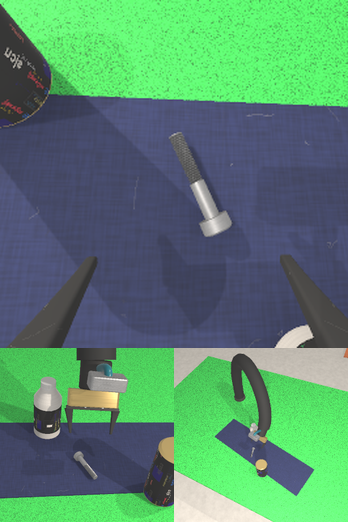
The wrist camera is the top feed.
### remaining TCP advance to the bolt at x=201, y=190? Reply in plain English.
Projected onto the approach axis, the distance from the fingertips to the bolt at x=201, y=190 comes to 57 millimetres.

